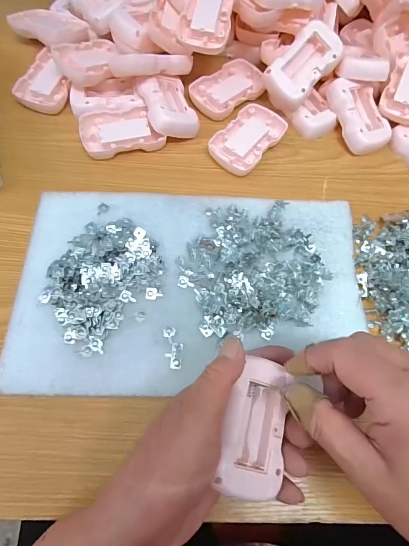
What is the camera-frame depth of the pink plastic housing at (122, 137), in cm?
35.7
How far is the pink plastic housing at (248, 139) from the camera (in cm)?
36.5
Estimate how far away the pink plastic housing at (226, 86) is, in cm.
38.8
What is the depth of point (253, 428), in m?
0.211
